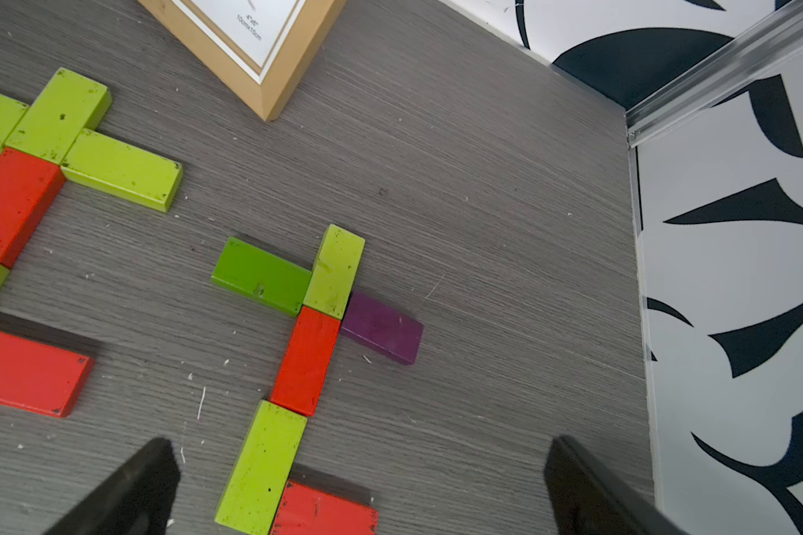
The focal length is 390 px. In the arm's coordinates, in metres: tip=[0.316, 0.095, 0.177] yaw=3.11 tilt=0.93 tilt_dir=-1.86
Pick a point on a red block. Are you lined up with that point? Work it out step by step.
Red block: at (7, 369)
Spot straight below the gripper: (286, 435)
Error right in the image: about -0.142 m
Error up in the image: about 0.028 m
Image right, in the arm's axes = (cos(yaw), sin(yaw)) = (cos(3.11), sin(3.11)) = (-1.000, 0.032)
Image up, in the arm's axes = (-sin(yaw), cos(yaw)) = (-0.032, -1.000)
Move = error right * image right + error up * image up = -0.142 * (-1.000, 0.032) + 0.028 * (-0.032, -1.000) = (0.141, -0.033) m
Goal = tip + move = (0.316, 0.095) + (0.141, -0.033) = (0.457, 0.062) m
Distance to move = sqrt(0.141^2 + (-0.033)^2) = 0.145 m
Lined up (within 0.02 m)? 0.145 >= 0.02, so no
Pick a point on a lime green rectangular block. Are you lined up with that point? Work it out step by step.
Lime green rectangular block: at (69, 109)
Spot straight below the gripper: (286, 435)
Error right in the image: about -0.152 m
Error up in the image: about 0.171 m
Image right, in the arm's axes = (cos(yaw), sin(yaw)) = (cos(3.11), sin(3.11)) = (-1.000, 0.032)
Image up, in the arm's axes = (-sin(yaw), cos(yaw)) = (-0.032, -1.000)
Move = error right * image right + error up * image up = -0.152 * (-1.000, 0.032) + 0.171 * (-0.032, -1.000) = (0.147, -0.176) m
Goal = tip + move = (0.316, 0.095) + (0.147, -0.176) = (0.463, -0.081) m
Distance to move = sqrt(0.147^2 + (-0.176)^2) = 0.229 m
Lined up (within 0.02 m)? 0.229 >= 0.02, so no
